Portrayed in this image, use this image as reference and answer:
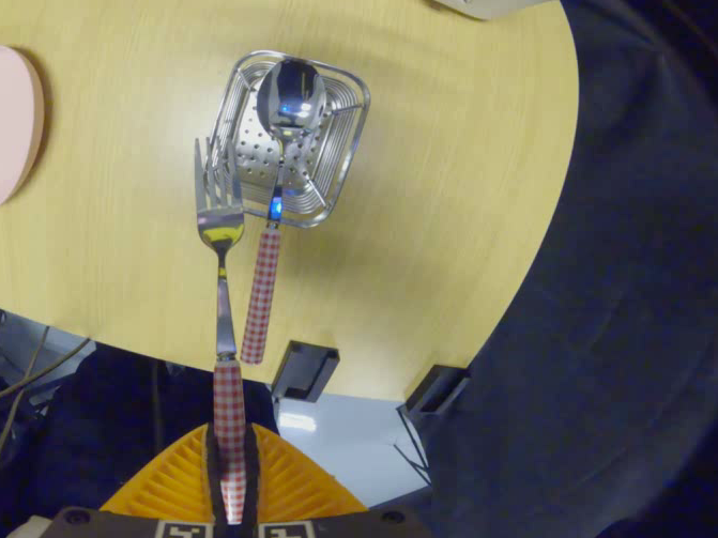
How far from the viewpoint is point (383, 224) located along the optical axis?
1.012ft

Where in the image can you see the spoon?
[279,169]

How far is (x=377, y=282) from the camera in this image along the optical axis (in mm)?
333

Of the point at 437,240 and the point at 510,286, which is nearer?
the point at 437,240

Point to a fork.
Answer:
(220, 252)

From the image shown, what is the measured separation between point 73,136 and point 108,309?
212mm

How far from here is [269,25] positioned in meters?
0.211

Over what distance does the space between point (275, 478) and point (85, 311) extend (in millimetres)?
331

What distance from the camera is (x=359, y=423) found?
1.439 metres

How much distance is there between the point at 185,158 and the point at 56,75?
6.83 inches

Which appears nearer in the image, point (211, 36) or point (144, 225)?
point (211, 36)

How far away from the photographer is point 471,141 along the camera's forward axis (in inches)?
11.55

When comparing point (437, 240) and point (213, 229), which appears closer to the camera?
point (213, 229)

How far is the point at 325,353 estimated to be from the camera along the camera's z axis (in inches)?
13.91

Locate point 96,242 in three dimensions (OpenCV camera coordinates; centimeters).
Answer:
(-24.1, -3.2, 25.4)

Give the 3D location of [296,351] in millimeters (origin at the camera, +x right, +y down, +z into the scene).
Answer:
(-60, 96, 340)

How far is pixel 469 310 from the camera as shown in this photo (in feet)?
1.226

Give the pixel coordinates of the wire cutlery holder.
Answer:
[338,169]

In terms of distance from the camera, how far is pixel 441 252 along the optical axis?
13.17 inches

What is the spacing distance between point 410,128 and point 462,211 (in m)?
0.100
